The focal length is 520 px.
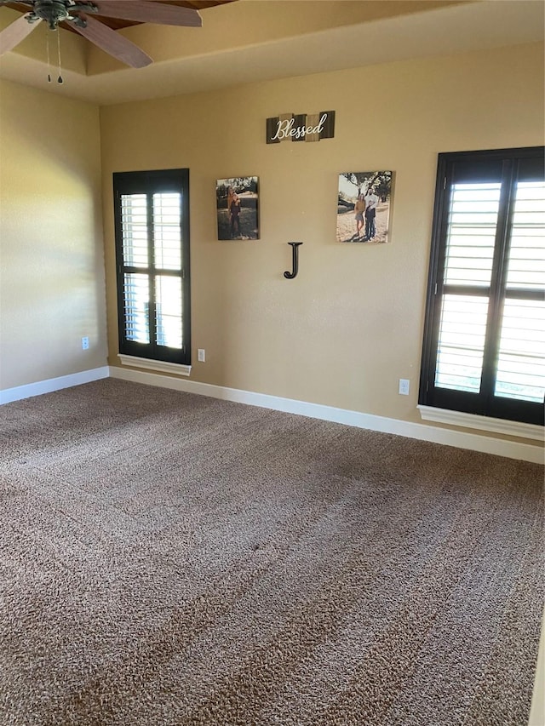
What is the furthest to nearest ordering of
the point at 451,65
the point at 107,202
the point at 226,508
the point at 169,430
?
the point at 107,202, the point at 169,430, the point at 451,65, the point at 226,508

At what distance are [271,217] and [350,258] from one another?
0.79 m

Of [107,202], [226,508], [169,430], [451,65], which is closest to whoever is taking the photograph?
[226,508]

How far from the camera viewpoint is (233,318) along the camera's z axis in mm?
4625

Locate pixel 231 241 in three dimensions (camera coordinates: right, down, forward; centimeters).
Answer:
(-36, -106, 448)

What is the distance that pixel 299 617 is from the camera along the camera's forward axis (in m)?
2.05

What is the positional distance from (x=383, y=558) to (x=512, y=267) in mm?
2057

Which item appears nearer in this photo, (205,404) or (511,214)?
(511,214)

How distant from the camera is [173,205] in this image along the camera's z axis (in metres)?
4.71

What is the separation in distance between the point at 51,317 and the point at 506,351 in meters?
3.97

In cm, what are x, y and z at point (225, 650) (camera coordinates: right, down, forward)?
(-17, 105, 188)

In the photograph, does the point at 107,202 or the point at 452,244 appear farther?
the point at 107,202

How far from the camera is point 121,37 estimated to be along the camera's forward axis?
2547 millimetres

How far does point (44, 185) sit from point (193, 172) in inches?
53.8

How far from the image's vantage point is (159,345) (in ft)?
16.7

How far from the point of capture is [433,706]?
167cm

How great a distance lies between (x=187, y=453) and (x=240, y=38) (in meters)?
2.76

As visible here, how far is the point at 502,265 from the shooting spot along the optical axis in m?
3.36

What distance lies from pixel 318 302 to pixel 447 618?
2.59 m

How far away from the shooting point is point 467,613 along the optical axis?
2102 mm

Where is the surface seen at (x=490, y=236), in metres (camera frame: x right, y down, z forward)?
(1.42, -0.83, 3.38)

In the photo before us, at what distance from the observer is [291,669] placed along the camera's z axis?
180 cm

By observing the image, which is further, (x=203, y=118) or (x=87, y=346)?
(x=87, y=346)
